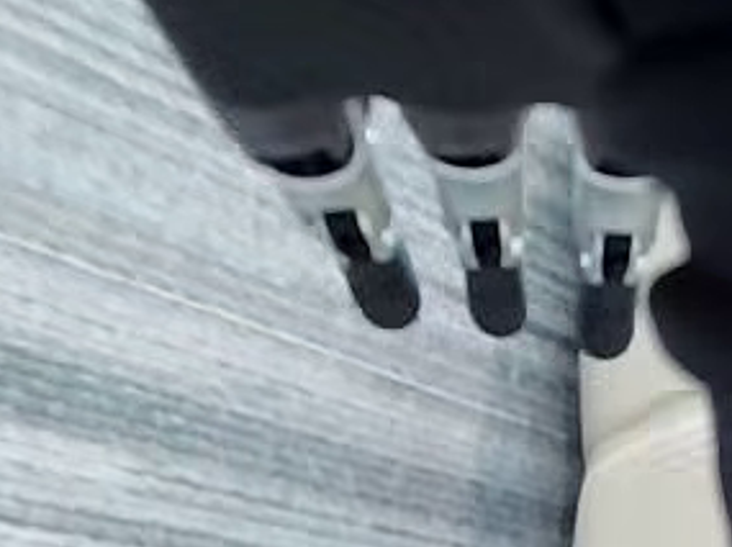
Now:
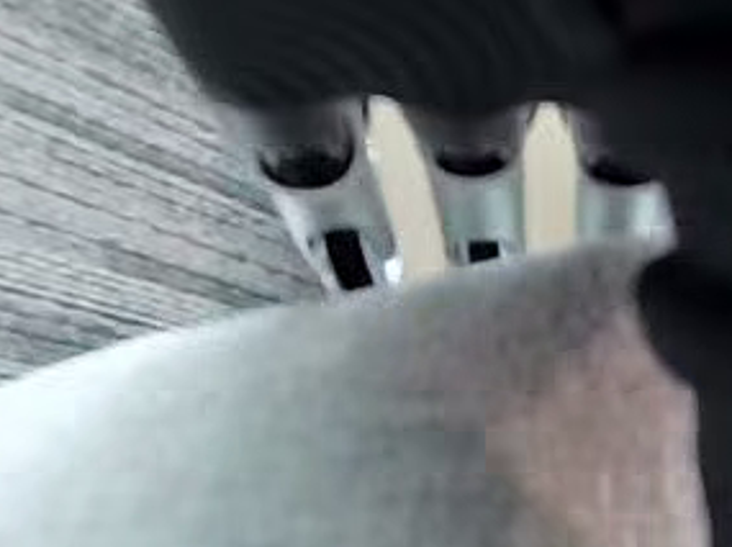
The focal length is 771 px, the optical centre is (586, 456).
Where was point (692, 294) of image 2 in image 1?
on the gripper
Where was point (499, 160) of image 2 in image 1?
on the gripper
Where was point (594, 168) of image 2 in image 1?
on the gripper
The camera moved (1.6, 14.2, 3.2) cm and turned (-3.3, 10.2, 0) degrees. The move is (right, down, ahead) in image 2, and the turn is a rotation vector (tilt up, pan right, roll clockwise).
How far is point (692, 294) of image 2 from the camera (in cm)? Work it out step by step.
Match in image 1: it moves with the camera, so can't triangulate
Estimated depth ≈ 6.0 cm
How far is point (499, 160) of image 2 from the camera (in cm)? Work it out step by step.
Match in image 1: it moves with the camera, so can't triangulate
Estimated depth ≈ 13.3 cm
